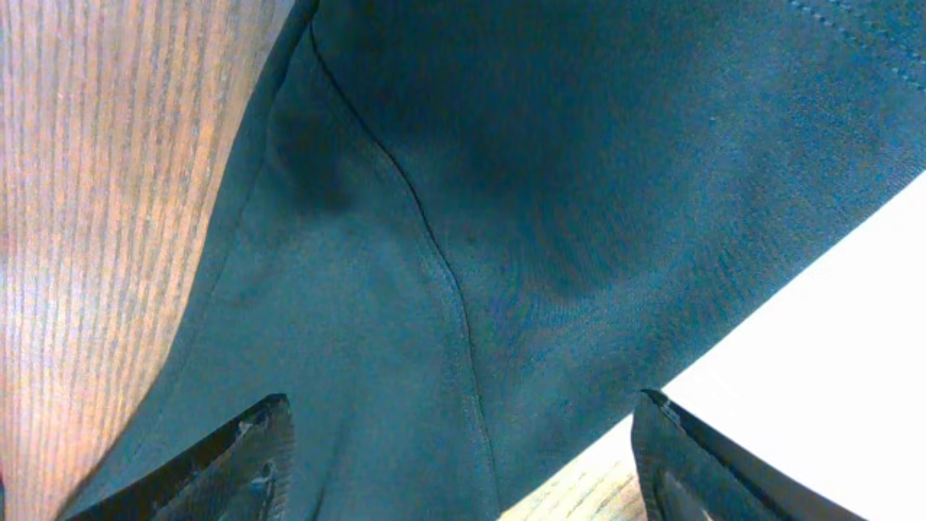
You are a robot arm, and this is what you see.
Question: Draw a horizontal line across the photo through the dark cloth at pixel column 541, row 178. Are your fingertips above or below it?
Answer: Below

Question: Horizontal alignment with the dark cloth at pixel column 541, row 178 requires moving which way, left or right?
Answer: Right

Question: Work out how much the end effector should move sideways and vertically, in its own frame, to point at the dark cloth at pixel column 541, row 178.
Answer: 0.8 inches right; 1.6 inches up

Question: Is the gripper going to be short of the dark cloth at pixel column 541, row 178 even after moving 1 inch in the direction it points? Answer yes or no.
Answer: Yes

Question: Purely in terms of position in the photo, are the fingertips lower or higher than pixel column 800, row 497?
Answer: Higher

